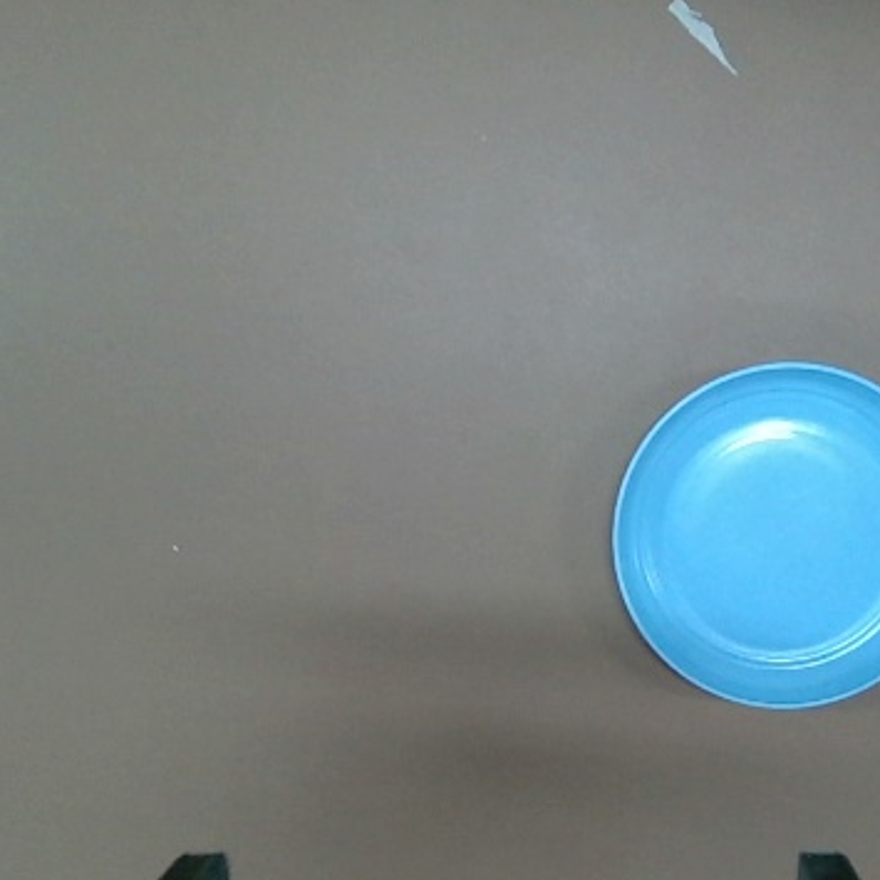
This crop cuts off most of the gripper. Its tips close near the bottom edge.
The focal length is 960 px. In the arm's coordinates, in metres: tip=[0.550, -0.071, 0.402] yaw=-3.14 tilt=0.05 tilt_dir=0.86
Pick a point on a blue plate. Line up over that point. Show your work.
Blue plate: at (787, 514)
Going straight down, the gripper lands at: (584, 529)
Offset right in the picture ≈ 0.118 m
Offset up in the picture ≈ 0.008 m
Picture right, in the arm's axes = (cos(yaw), sin(yaw)) = (cos(-3.14), sin(-3.14)) = (-1.000, -0.002)
Picture up, in the arm's axes = (-sin(yaw), cos(yaw)) = (0.002, -1.000)
Move = offset right × picture right + offset up × picture up = 0.118 × (-1.000, -0.002) + 0.008 × (0.002, -1.000) = (-0.118, -0.008) m
New position = tip + move = (0.550, -0.071) + (-0.118, -0.008) = (0.432, -0.079) m
Length of the move = √((-0.118)² + (-0.008)²) = 0.118 m
Lined up before moving (within 0.02 m)? 0.118 ≥ 0.02, so no
